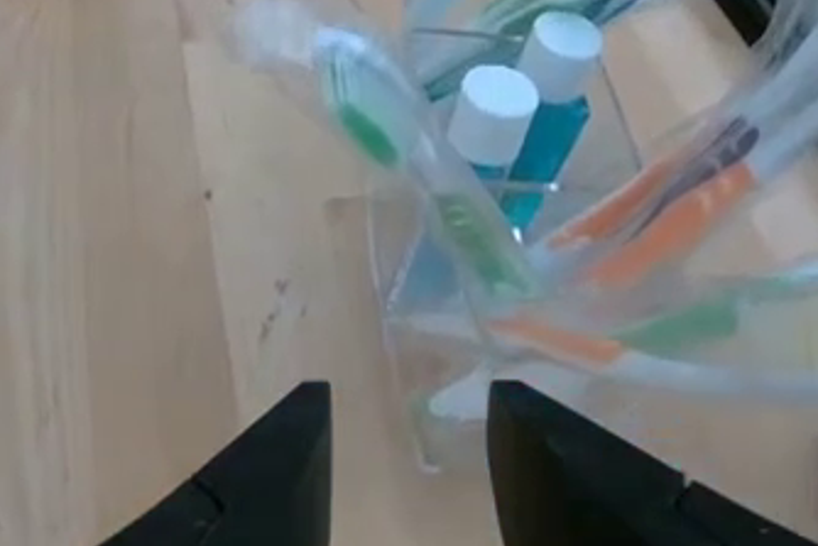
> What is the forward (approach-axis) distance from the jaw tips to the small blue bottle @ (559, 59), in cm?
15.4 centimetres
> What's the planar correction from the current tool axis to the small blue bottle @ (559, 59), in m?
right: 0.058 metres, then up: 0.033 metres
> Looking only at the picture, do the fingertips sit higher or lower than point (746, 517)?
higher
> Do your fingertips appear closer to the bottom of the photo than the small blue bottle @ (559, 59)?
yes
